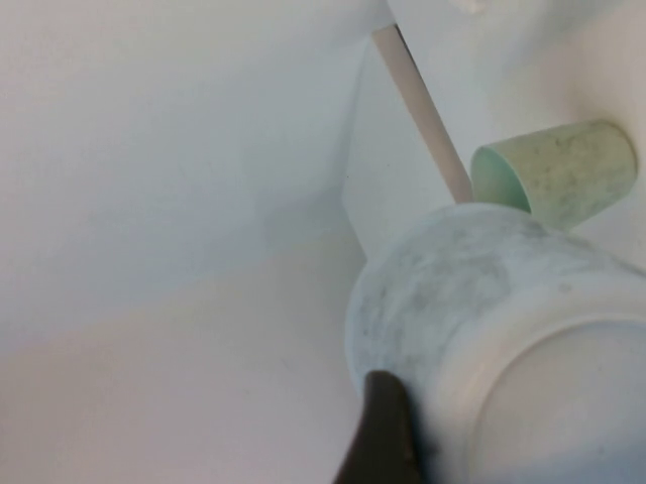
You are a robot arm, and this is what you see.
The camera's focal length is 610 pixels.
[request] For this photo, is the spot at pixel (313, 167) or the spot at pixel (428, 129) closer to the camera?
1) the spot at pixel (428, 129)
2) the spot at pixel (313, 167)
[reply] 1)
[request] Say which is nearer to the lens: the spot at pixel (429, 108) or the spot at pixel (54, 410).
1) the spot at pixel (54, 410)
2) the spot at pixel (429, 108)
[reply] 2)
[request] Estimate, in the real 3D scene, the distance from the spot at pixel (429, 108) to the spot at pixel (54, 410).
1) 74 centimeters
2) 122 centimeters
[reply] 1)
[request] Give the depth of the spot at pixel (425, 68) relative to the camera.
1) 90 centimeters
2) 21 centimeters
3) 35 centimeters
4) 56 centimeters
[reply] 4)
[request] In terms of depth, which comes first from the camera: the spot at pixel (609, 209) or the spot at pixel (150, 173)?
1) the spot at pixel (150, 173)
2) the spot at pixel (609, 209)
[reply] 2)
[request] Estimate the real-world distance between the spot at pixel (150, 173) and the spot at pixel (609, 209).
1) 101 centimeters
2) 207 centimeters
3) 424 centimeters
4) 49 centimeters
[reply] 4)
